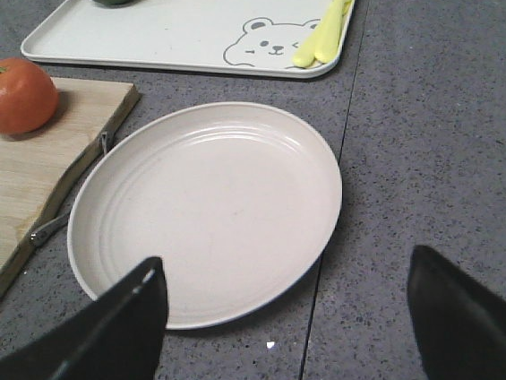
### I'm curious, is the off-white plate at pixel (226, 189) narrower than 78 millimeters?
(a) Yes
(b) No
b

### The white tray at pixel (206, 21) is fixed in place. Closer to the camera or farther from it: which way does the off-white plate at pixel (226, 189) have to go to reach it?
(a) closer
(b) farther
b

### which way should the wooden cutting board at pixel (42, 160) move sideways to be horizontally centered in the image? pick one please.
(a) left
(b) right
b

